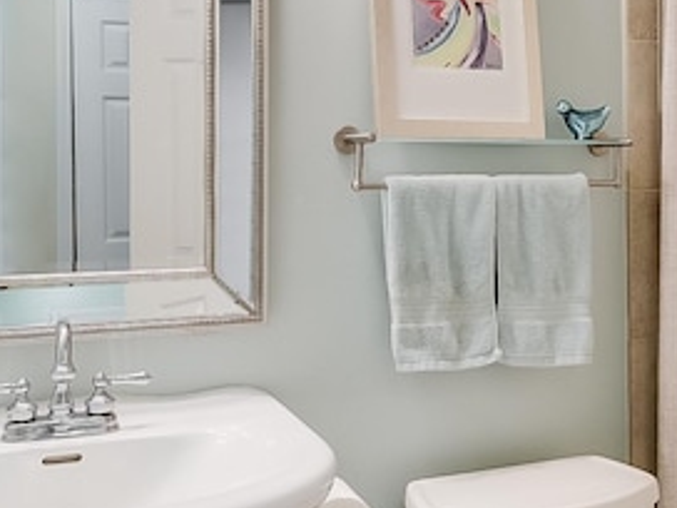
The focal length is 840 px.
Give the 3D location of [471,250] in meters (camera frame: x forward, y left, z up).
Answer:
(1.48, -0.24, 0.01)

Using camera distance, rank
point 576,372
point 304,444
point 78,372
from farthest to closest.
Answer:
point 576,372 → point 78,372 → point 304,444

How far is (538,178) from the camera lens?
1.52 meters

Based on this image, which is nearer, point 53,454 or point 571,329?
point 53,454

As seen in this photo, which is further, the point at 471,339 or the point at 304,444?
the point at 471,339

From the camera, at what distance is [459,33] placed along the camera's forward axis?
1.52 metres

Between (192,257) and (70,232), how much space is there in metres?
0.18

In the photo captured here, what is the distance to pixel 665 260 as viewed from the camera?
1606 millimetres

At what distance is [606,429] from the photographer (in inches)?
66.0

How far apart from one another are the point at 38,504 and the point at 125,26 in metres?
0.71

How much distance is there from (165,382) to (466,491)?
1.74 feet

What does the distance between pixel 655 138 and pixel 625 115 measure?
8 cm

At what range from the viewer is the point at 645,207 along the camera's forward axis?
166 centimetres

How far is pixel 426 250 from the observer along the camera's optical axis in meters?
1.46

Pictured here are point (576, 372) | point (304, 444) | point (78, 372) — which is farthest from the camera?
point (576, 372)

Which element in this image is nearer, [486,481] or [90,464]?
[90,464]

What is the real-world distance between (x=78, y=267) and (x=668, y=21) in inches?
45.7

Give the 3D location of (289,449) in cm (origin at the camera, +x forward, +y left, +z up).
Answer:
(114, 6, -26)

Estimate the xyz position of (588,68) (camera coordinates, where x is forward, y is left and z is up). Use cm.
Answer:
(163, -50, 37)

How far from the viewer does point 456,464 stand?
1570mm

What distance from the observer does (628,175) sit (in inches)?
65.0

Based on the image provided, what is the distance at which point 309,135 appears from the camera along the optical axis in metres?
1.45

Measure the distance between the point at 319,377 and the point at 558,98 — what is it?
707mm
